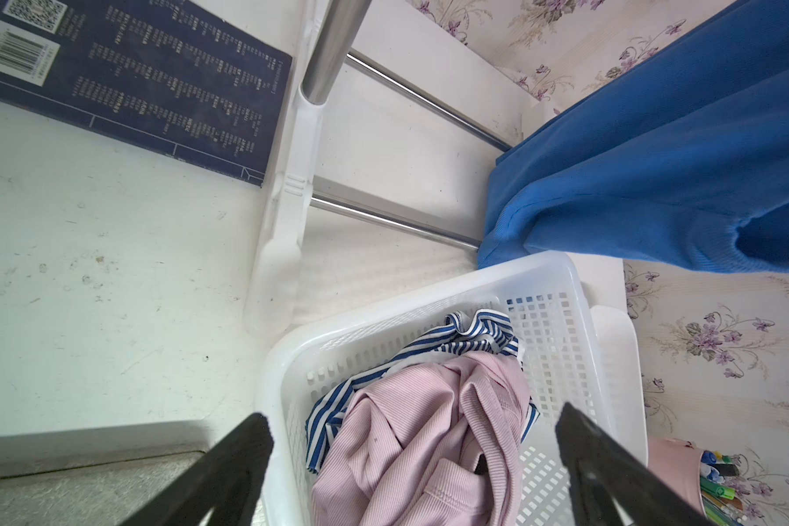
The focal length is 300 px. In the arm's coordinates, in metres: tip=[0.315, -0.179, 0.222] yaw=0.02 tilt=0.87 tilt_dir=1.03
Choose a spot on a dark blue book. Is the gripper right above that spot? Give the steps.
Dark blue book: at (136, 87)
Where the gripper would land: (293, 369)
Offset right in the image ≈ -0.138 m
Offset up in the image ≈ 0.206 m
Image right, in the arm's axes = (cos(yaw), sin(yaw)) = (cos(0.02), sin(0.02)) = (1.000, 0.020)
Image up, in the arm's axes = (-sin(yaw), cos(yaw)) = (-0.020, 1.000)
Move = offset right × image right + offset up × image up = -0.138 × (1.000, 0.020) + 0.206 × (-0.020, 1.000) = (-0.142, 0.203) m
New position = tip + move = (0.315, -0.179) + (-0.142, 0.203) = (0.173, 0.024) m
Length of the move = √((-0.142)² + 0.203²) = 0.248 m
Lined up (within 0.02 m)? 0.248 ≥ 0.02, so no
